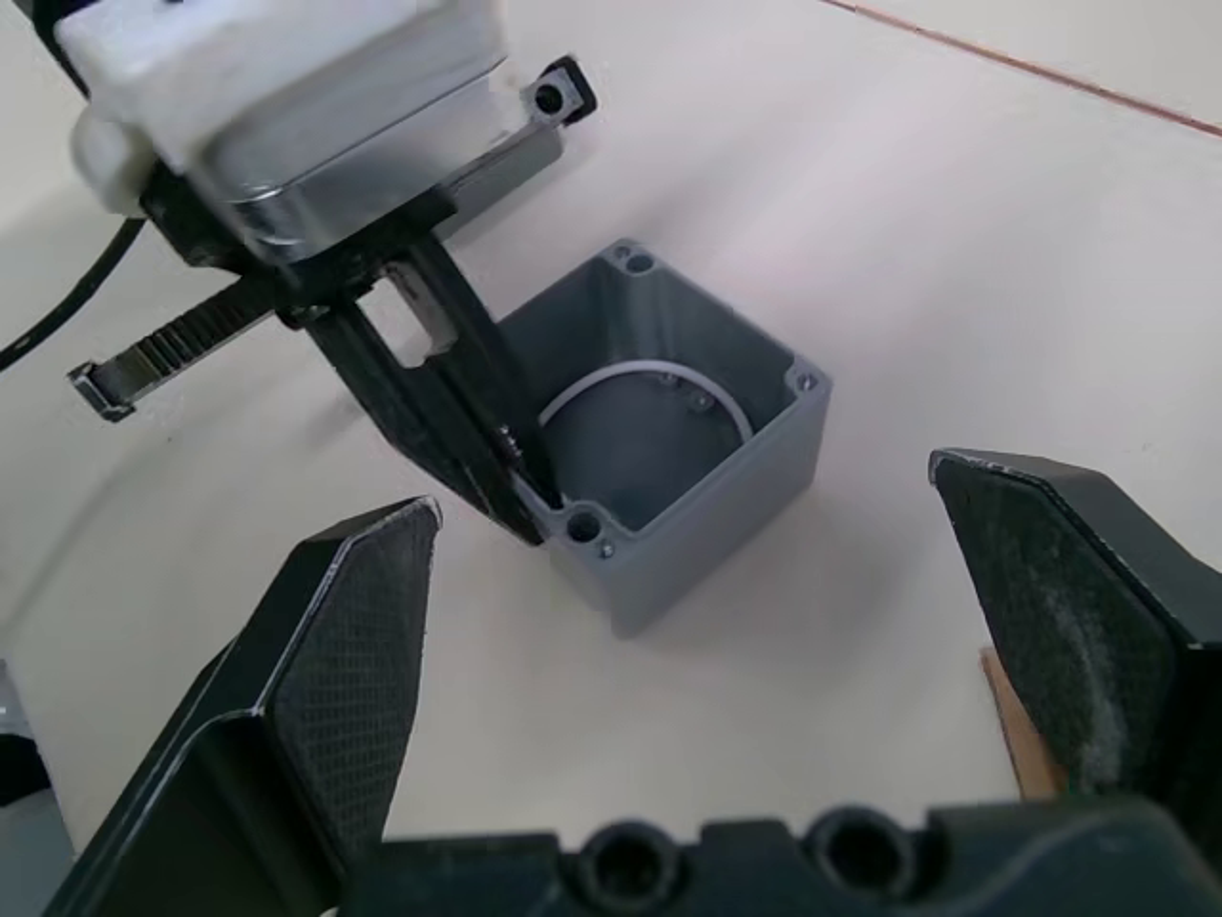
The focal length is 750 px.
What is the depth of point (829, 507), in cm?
20.0
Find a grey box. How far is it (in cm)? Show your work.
Pixel: (680, 415)
Edge pixels: (541, 295), (749, 537)
Apparent span = √((749 - 541)² + (537 - 295)²) = 319 px
Physical span ≈ 8.2 cm
Depth = focal length · physical span / apparent span = 750 · 8.2 / 319 = 19.3 cm
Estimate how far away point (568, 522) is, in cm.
15.2
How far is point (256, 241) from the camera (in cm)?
11.1
